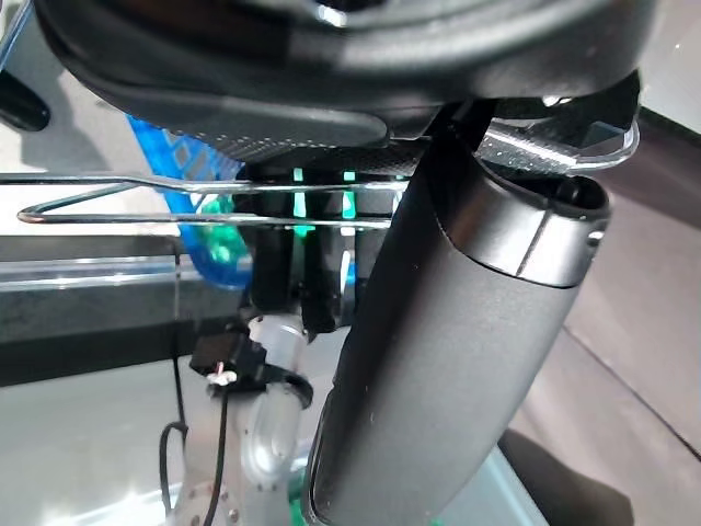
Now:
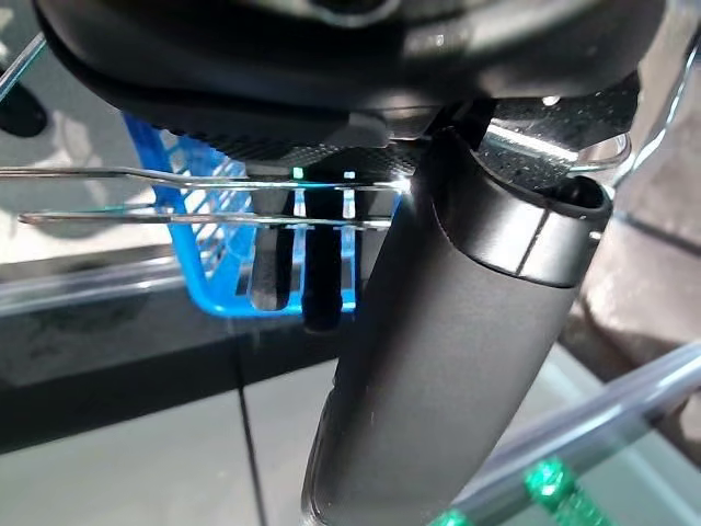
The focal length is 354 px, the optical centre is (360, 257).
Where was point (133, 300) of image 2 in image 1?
[100, 288]
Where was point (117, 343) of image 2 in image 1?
[79, 318]
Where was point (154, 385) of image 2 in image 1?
[102, 352]
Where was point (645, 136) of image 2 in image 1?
hidden
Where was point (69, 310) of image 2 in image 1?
[44, 291]
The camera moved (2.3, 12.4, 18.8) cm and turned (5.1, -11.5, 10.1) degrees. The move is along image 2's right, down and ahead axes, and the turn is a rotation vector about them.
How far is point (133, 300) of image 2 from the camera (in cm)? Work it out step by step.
In image 1: (100, 288)
Lens distortion: small
With the camera's turn undone = (100, 288) rotated by (-5.1, 11.5, -10.1) degrees = (204, 350)
Shift in x = 204 - 133 = 71 px
Pixels from centre = 204 - 360 = -156 px
Depth = (focal length * move right - pixels from centre * move ahead) / shift = (354 * 2.3 - (-156) * 18.8) / 71 = (814.2 - (-2932.8)) / 71 = 3747 / 71 = 52.8 cm
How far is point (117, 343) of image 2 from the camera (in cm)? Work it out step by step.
In image 1: (79, 318)
Lens distortion: small
With the camera's turn undone = (79, 318) rotated by (-5.1, 11.5, -10.1) degrees = (190, 380)
Shift in x = 190 - 117 = 73 px
Pixels from centre = 190 - 360 = -170 px
Depth = (focal length * move right - pixels from centre * move ahead) / shift = (354 * 2.3 - (-170) * 18.8) / 73 = (814.2 - (-3196)) / 73 = 4010.2 / 73 = 54.9 cm
